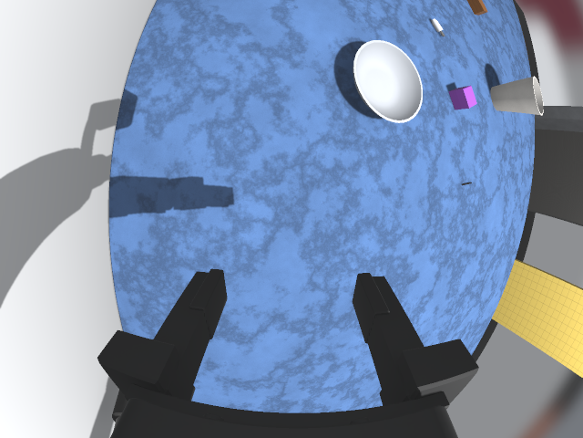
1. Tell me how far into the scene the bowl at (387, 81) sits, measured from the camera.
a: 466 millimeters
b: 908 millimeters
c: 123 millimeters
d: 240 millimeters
d
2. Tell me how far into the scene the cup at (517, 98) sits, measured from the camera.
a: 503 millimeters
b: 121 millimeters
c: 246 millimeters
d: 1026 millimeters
c
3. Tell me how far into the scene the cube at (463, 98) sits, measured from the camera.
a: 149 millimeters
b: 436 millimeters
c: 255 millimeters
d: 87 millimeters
c
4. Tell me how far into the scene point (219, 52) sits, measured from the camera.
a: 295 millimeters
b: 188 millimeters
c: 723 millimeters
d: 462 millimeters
b
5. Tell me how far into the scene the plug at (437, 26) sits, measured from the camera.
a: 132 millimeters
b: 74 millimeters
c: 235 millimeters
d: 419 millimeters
c
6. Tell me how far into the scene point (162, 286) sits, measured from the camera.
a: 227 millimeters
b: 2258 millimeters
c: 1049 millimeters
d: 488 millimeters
a
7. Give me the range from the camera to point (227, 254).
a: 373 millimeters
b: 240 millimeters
b
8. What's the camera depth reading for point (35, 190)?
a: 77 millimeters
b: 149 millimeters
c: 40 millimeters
b
